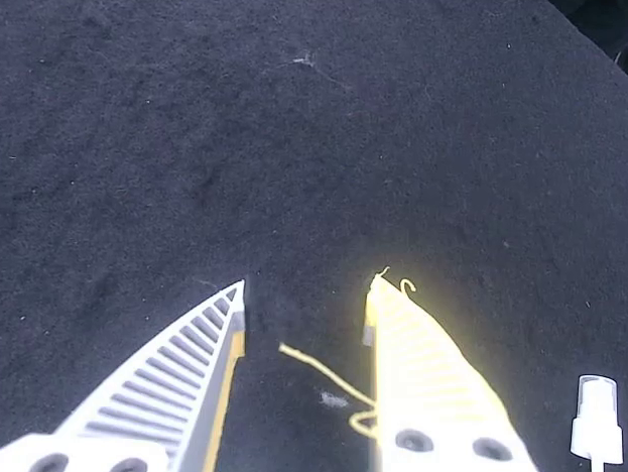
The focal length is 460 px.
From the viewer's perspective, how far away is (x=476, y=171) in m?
0.28

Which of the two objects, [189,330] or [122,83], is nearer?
[189,330]

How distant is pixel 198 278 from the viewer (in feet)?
0.71

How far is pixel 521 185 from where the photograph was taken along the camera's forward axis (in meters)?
0.29

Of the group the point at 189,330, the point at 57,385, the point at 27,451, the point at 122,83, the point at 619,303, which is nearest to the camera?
the point at 27,451

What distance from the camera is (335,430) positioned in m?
0.21

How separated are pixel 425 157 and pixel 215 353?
20.9cm

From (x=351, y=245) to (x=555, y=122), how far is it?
0.18 meters

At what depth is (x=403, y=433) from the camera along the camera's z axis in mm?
78

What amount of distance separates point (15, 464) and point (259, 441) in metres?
0.15

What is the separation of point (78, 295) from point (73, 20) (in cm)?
14.5

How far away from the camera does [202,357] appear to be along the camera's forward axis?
0.326 feet

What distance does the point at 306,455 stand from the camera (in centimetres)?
20.8

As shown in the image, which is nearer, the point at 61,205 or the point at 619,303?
the point at 61,205

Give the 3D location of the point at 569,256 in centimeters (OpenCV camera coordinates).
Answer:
(15.6, 1.3, 28.7)

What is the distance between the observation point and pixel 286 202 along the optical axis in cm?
24.1

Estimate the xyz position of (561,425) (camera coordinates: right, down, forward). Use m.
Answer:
(0.132, 0.101, 0.250)

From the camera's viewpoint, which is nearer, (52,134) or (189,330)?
(189,330)

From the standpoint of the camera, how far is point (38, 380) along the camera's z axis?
185 mm

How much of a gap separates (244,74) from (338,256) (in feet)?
0.38

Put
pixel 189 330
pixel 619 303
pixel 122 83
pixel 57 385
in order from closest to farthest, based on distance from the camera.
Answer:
pixel 189 330, pixel 57 385, pixel 122 83, pixel 619 303

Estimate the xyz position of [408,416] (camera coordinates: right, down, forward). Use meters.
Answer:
(0.017, 0.033, 0.086)

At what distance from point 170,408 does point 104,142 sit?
17.5 cm
